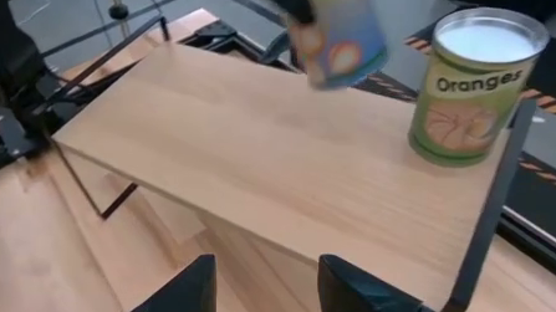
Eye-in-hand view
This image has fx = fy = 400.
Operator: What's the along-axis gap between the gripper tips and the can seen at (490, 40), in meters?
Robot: 0.196 m
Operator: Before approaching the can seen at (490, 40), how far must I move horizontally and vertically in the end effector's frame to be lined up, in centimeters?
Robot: right: 16.2 cm, then up: 6.1 cm
